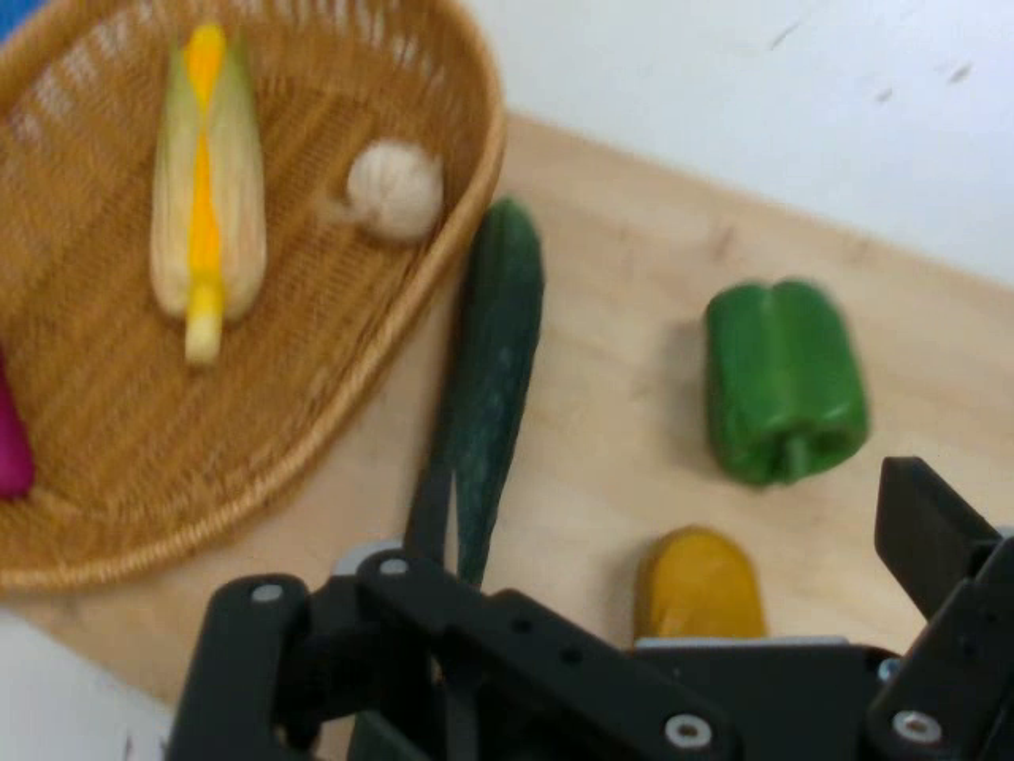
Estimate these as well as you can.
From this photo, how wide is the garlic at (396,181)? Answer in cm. The physical width of the garlic at (396,181) comes out to 4.9 cm.
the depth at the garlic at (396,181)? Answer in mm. The garlic at (396,181) is at a depth of 467 mm.
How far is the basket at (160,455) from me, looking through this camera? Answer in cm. The basket at (160,455) sits 45.9 cm from the camera.
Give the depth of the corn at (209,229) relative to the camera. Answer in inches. The distance between the lens and the corn at (209,229) is 17.8 in.
